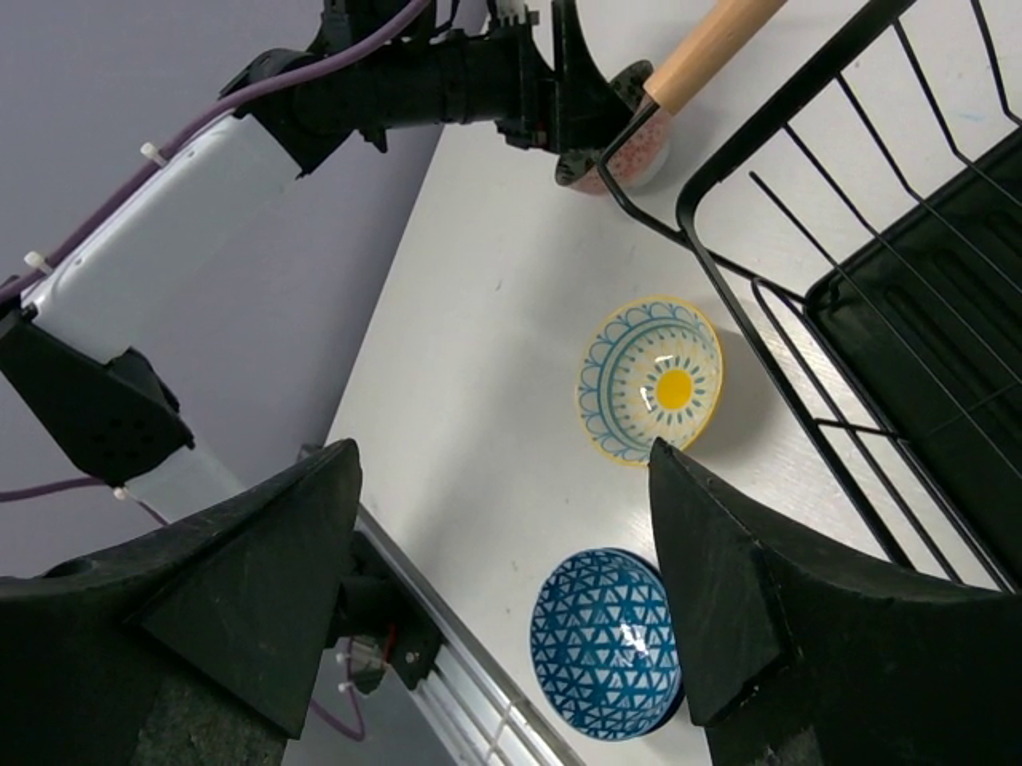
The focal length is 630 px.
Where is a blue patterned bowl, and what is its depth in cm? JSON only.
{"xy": [650, 379], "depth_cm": 48.8}
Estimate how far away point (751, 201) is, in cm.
46.9
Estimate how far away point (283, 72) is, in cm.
38.2
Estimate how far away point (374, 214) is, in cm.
83.4
